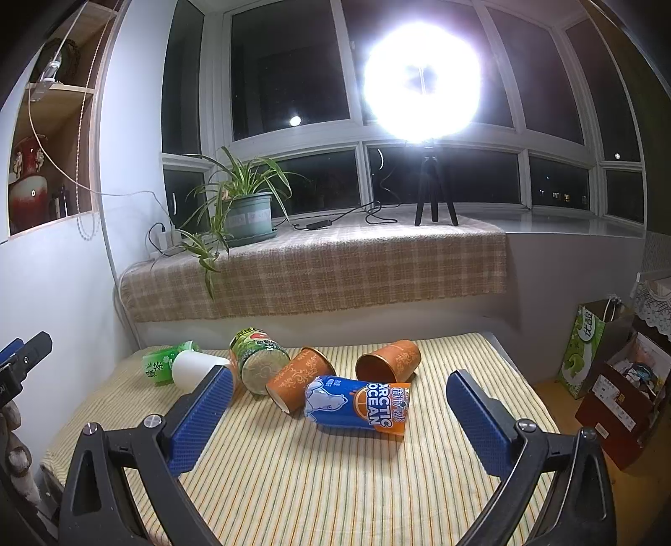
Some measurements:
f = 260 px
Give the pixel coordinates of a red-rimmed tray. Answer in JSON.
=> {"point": null}
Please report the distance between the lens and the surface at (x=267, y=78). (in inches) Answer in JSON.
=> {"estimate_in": 41.4}
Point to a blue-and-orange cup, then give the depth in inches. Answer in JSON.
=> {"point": [357, 403], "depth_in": 11.0}
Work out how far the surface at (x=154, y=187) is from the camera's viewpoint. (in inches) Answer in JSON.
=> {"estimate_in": 27.8}
